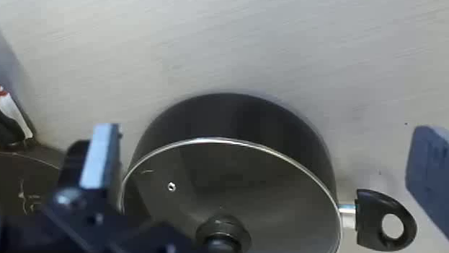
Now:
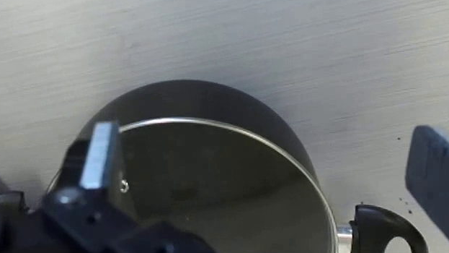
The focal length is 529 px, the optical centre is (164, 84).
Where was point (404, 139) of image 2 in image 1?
[410, 126]
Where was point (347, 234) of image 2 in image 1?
[351, 210]
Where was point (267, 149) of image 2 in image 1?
[277, 157]
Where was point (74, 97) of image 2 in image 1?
[135, 106]
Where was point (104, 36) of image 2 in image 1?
[151, 61]
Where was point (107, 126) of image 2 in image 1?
on the gripper
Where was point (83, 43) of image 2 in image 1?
[136, 68]
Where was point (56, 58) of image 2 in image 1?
[117, 79]
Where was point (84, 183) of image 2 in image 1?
on the gripper
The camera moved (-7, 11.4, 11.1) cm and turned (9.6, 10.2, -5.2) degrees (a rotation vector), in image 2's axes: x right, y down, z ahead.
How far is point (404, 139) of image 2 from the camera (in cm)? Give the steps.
Match in image 1: (410, 126)
Lens distortion: small
Corrected for the turn = (410, 126) rotated by (-9.6, -10.2, 5.2) degrees = (300, 229)
Shift in x = 300 - 404 = -104 px
Pixels from centre = 300 - 164 = 136 px
Depth = (focal length · move right - pixels from centre · move ahead) / shift = (529 · (-7) - 136 · 11.1) / (-104) = (-3703 - 1509.6) / (-104) = -5212.6 / (-104) = 50.1 cm
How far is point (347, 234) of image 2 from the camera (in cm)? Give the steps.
Match in image 1: (351, 210)
Lens distortion: small
Corrected for the turn = (351, 210) rotated by (-9.6, -10.2, 5.2) degrees = (242, 313)
Shift in x = 242 - 347 = -105 px
Pixels from centre = 242 - 164 = 78 px
Depth = (focal length · move right - pixels from centre · move ahead) / shift = (529 · (-7) - 78 · 11.1) / (-105) = (-3703 - 865.8) / (-105) = -4568.8 / (-105) = 43.5 cm
